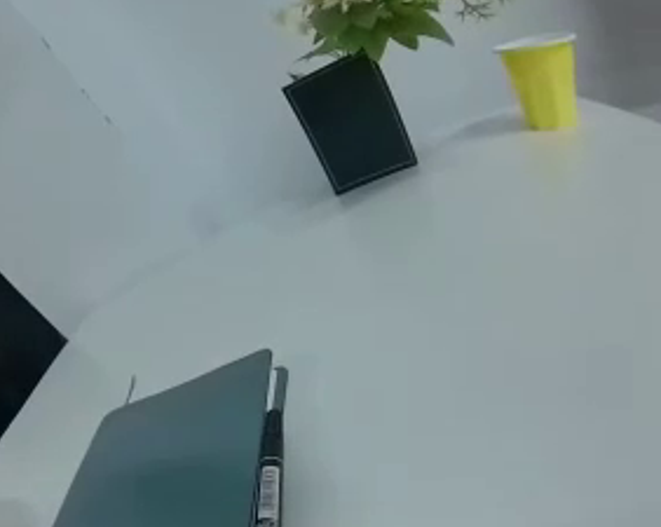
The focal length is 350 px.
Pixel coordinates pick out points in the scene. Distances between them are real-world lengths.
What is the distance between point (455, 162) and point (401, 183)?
5.2cm

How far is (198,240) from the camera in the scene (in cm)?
52.0

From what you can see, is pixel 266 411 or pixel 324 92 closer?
pixel 266 411

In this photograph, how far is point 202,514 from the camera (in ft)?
0.346

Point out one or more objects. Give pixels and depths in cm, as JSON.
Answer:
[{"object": "slim black pen", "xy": [263, 490], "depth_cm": 10.9}]

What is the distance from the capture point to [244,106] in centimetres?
44.3

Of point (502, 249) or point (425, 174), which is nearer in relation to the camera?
point (502, 249)

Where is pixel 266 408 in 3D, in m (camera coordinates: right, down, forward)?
(-0.028, 0.063, 0.144)

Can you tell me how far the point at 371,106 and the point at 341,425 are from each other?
299 mm

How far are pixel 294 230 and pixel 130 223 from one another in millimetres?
302

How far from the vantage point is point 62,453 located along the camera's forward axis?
217 mm

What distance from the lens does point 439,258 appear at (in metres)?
0.214

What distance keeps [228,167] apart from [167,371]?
1.025 feet

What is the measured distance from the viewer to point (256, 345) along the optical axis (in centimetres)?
21.8

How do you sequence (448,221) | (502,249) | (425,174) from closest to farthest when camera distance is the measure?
(502,249)
(448,221)
(425,174)

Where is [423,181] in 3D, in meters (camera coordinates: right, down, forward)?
(0.081, -0.073, 0.327)

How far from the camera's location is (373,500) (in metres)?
0.102

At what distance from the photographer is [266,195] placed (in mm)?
494
